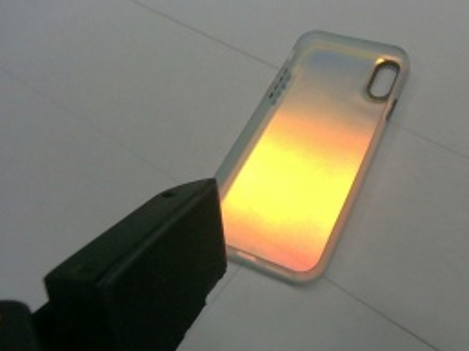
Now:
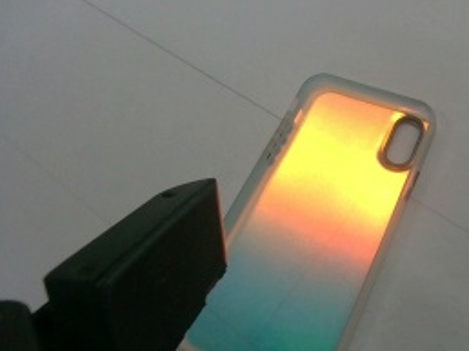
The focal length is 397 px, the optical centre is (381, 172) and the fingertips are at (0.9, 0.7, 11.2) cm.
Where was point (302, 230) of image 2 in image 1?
[300, 150]
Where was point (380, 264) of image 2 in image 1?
[366, 170]
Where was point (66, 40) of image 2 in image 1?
[91, 19]
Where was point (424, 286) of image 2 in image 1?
[403, 185]
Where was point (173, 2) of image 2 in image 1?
out of view
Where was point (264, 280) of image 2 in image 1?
[269, 191]
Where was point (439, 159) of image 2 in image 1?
[413, 92]
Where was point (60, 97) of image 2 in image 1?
[89, 63]
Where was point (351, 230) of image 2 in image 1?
[341, 147]
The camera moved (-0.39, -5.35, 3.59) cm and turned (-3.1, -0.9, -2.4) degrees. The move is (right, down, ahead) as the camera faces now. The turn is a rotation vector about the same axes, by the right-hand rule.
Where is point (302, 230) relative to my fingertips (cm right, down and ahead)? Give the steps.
Same point in image 1: (300, 150)
Lens distortion: small
Corrected for the turn = (300, 150) rotated by (3.1, 0.9, 2.4) degrees = (308, 125)
Parallax in y = 125 - 230 = -105 px
Pixels from centre = 125 - 172 = -47 px
Depth = (focal length × move down - pixels from centre × move ahead) / parallax = (397 × (-5.35) - (-47) × 3.59) / (-105) = (-2123.95 - (-168.73)) / (-105) = -1955.22 / (-105) = 18.6 cm
Right of the camera = (x - centre x) × depth / focal length = (302 - 381) × 18.6 / 397 = -3.7 cm
Down from the camera = (y - centre y) × depth / focal length = (230 - 172) × 18.6 / 397 = 2.7 cm
From the fingertips = (right, down, depth) - fingertips = (-3.7, 2.7, 18.6) - (0.9, 0.7, 11.2) = (-4.6, 2.0, 7.4) cm
Between the fingers? no
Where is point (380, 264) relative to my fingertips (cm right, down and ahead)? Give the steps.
Same point in image 1: (366, 170)
Lens distortion: small
Corrected for the turn = (366, 170) rotated by (3.1, 0.9, 2.4) degrees = (373, 148)
Parallax in y = 148 - 264 = -116 px
Pixels from centre = 148 - 172 = -24 px
Depth = (focal length × move down - pixels from centre × move ahead) / parallax = (397 × (-5.35) - (-24) × 3.59) / (-116) = (-2123.95 - (-86.16)) / (-116) = -2037.79 / (-116) = 17.6 cm
Right of the camera = (x - centre x) × depth / focal length = (380 - 381) × 17.6 / 397 = 0.0 cm
Down from the camera = (y - centre y) × depth / focal length = (264 - 172) × 17.6 / 397 = 4.1 cm
From the fingertips = (right, down, depth) - fingertips = (0.0, 4.1, 17.6) - (0.9, 0.7, 11.2) = (-0.9, 3.4, 6.4) cm
Between the fingers? no
